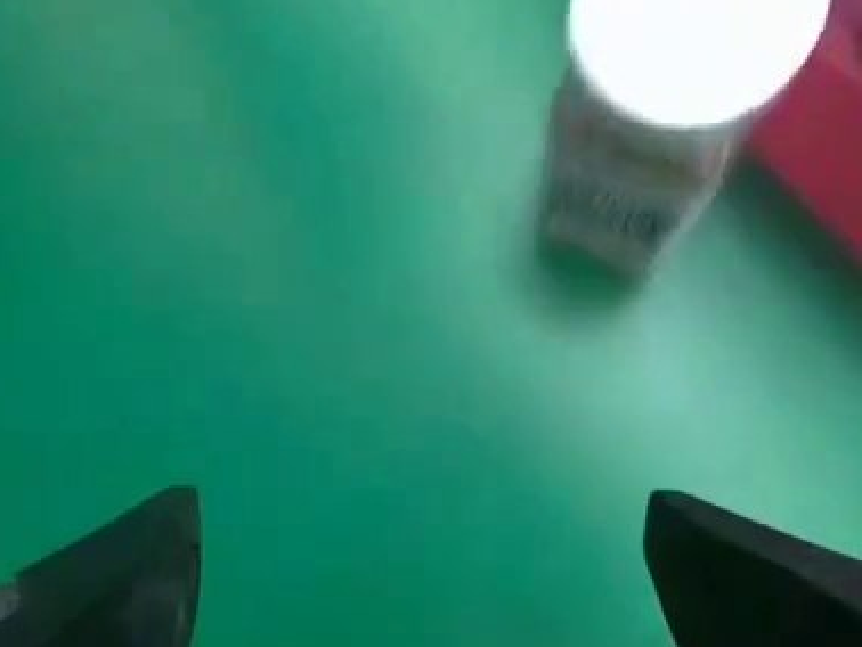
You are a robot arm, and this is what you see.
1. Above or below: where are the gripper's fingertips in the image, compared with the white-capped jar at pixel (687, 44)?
below
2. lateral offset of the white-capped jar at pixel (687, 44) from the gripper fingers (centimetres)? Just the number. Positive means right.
+5.2
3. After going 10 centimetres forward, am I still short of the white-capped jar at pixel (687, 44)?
no
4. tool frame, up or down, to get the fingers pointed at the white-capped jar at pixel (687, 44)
up
